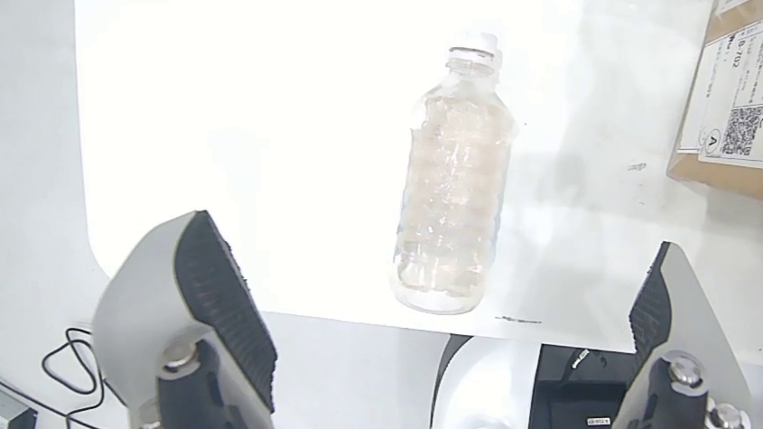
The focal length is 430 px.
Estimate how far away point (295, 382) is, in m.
1.063
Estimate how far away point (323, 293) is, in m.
0.347
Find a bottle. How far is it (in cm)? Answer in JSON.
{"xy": [463, 130], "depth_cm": 26.0}
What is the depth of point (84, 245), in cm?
101.4
